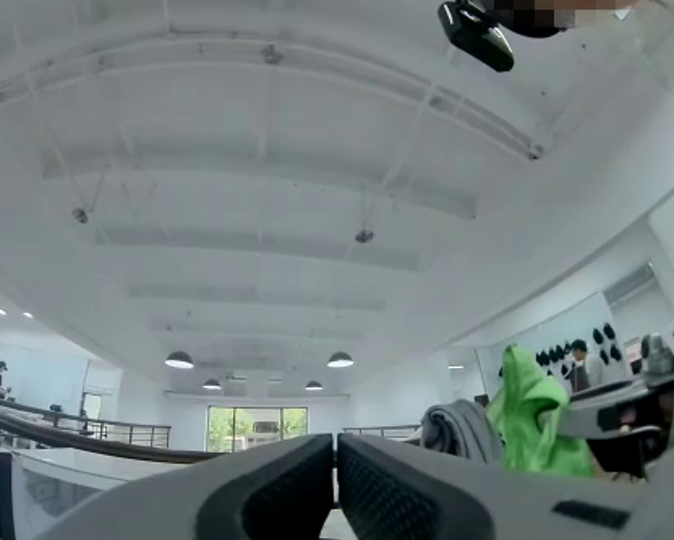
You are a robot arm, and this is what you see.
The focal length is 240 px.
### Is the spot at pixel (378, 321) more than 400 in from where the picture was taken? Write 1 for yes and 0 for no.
0

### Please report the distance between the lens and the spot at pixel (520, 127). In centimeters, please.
201.3 cm.

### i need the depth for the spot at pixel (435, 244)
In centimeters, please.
381.1 cm.

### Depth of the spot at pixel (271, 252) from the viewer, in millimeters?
3621 mm.

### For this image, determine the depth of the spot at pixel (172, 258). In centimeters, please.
348.8 cm.

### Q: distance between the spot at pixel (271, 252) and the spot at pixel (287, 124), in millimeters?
1878 mm.

